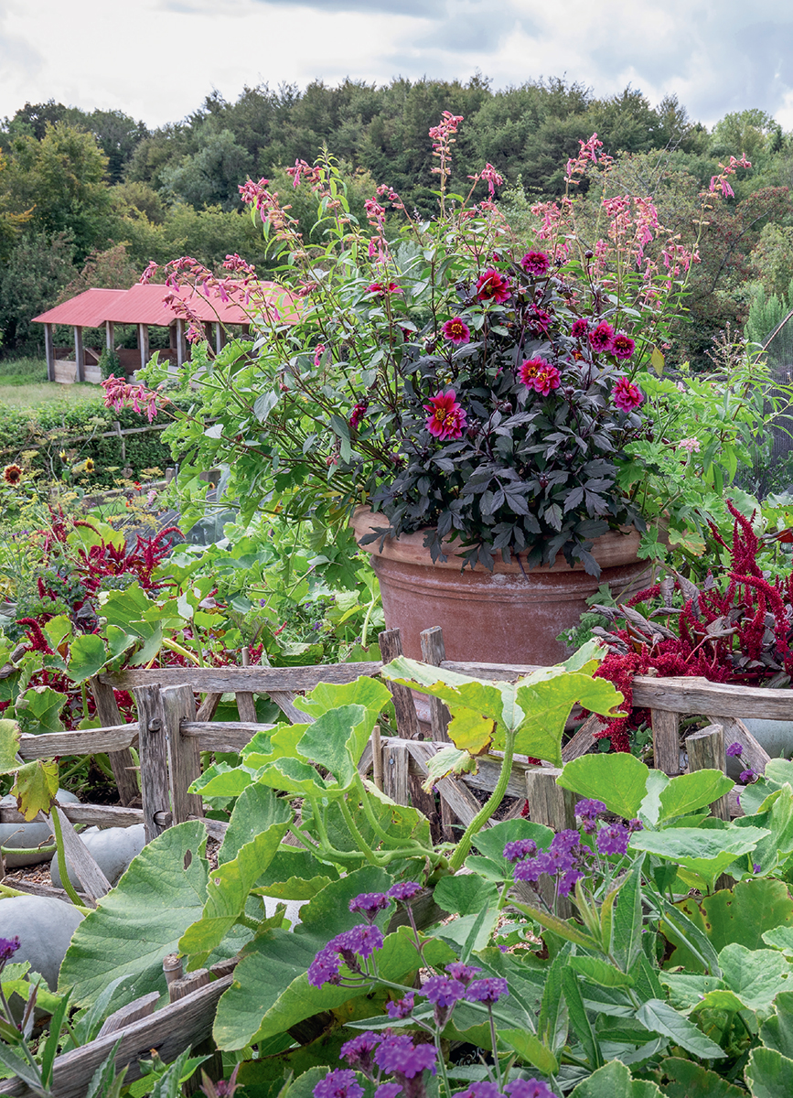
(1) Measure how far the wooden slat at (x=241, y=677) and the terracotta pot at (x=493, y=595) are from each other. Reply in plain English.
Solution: approx 0.70 m
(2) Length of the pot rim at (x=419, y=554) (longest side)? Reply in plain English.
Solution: Approximately 0.79 m.
